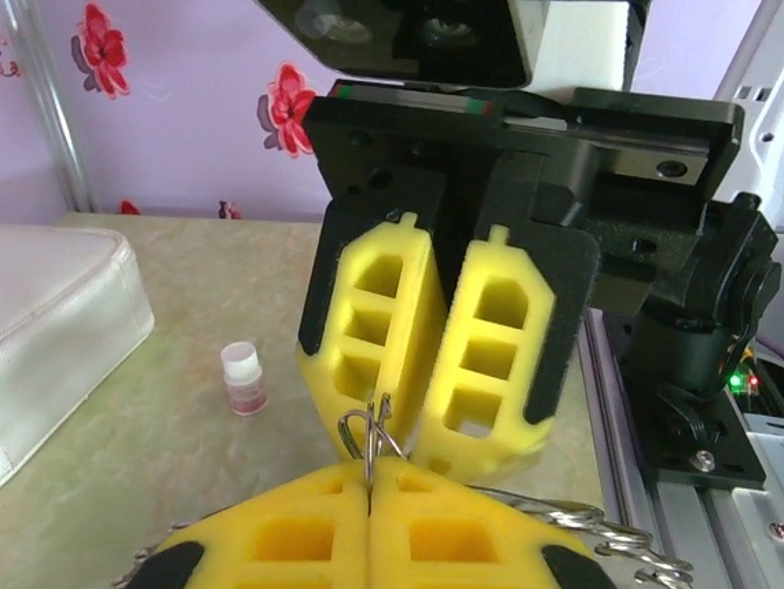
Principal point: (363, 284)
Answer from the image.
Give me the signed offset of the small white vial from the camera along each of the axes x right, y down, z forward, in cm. (-8.7, 6.3, 39.2)
